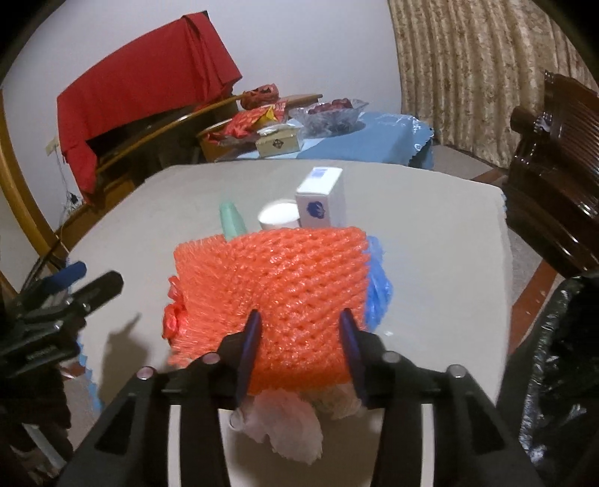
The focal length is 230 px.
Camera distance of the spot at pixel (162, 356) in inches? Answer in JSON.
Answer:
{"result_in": 8.5}
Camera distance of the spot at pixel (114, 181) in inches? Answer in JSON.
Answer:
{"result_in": 40.1}
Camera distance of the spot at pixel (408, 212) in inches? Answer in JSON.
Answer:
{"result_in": 11.9}
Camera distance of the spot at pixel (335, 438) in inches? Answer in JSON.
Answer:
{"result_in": 5.3}
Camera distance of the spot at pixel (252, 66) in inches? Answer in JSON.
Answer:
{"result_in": 49.4}
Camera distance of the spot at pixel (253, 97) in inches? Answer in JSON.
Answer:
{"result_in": 45.4}
